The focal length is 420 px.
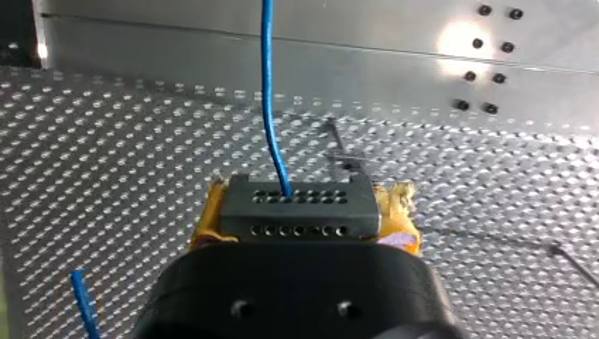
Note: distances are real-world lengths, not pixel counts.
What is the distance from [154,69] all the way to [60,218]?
8.21 inches

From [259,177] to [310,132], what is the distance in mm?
76

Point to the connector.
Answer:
(300, 205)

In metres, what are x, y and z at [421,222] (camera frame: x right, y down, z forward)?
(0.141, 0.055, 0.485)

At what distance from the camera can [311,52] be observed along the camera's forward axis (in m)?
0.41

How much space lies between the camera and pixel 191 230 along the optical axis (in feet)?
1.60

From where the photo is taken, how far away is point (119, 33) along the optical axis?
15.94 inches

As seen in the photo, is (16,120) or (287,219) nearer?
(287,219)

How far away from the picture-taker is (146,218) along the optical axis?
1.578 ft

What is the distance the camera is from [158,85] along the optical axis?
0.42 m

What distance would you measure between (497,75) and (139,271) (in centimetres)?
45.3

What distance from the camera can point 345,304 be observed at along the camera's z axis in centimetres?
7.5

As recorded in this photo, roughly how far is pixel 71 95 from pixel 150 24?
11.1cm

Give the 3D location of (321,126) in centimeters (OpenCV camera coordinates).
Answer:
(2.4, -5.1, 44.1)

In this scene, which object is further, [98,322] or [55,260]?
[98,322]

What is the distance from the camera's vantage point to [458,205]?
1.564ft

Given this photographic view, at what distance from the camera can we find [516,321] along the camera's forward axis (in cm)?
53.8

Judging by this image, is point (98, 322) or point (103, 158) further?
point (98, 322)
